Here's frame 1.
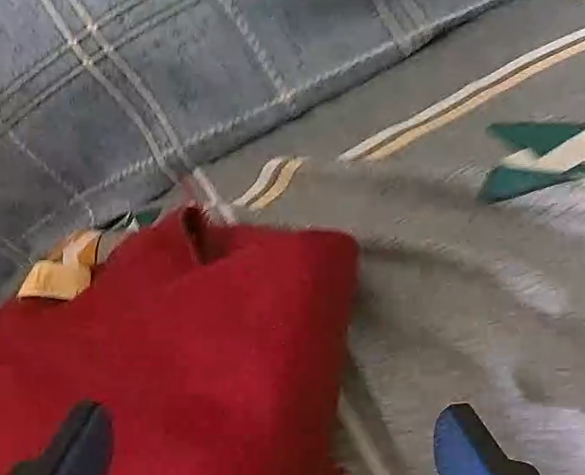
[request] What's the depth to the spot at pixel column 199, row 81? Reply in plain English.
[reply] Approximately 26.7 cm.
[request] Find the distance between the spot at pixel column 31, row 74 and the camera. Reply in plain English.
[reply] Depth: 25.8 cm.
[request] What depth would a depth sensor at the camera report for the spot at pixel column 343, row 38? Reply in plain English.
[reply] Around 25.8 cm.
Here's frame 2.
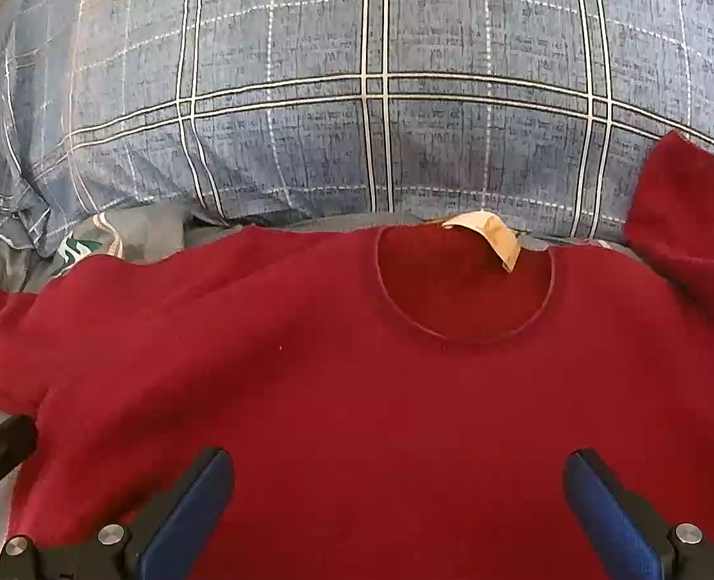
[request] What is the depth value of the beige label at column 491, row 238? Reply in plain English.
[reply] It's 20.3 cm away.
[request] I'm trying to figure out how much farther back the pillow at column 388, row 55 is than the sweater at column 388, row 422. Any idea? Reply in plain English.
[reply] Just about 9.8 cm.
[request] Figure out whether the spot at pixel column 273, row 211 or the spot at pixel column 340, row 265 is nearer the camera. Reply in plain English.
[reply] The spot at pixel column 340, row 265, it seems.
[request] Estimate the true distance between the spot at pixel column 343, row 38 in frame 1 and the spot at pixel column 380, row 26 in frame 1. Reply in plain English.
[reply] Straight line: 2.0 cm.
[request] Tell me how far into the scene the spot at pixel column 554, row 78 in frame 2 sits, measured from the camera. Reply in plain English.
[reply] Roughly 21.9 cm.
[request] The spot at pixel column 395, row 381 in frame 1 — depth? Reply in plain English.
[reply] The depth is 15.9 cm.
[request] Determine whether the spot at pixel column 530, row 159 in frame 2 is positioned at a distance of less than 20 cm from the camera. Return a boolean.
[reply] false
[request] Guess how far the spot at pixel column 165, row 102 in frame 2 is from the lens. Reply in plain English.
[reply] About 28.1 cm.
